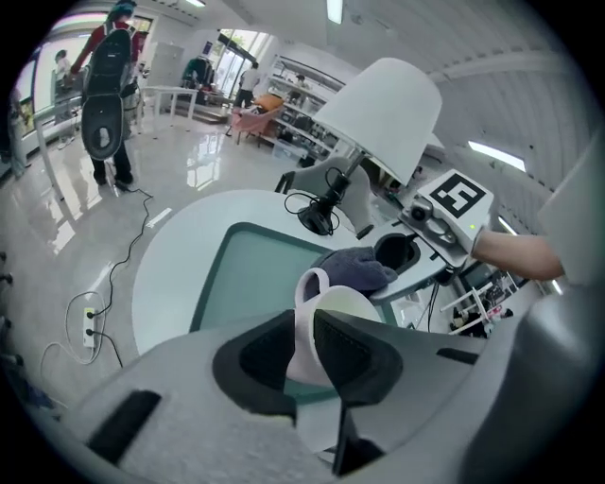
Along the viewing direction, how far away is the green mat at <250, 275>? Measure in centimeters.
19.4

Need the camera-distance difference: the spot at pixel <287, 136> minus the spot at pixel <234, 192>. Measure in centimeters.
235.8

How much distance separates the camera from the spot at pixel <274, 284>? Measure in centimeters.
20.4

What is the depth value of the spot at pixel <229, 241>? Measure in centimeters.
21.1

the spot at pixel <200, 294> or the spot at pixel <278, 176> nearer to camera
spot at pixel <200, 294>

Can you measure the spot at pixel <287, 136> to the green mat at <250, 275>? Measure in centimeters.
337.5

